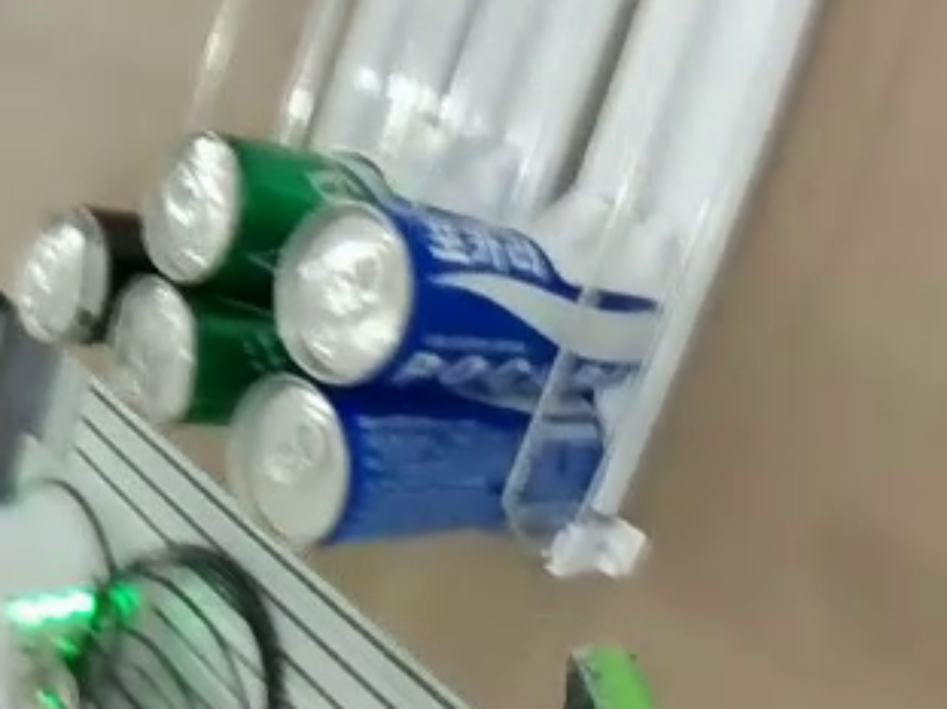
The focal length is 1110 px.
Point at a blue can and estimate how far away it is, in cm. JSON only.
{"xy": [400, 296], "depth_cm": 29.6}
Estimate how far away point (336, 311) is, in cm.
31.3
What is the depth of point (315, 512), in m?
0.32
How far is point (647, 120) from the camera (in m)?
0.39
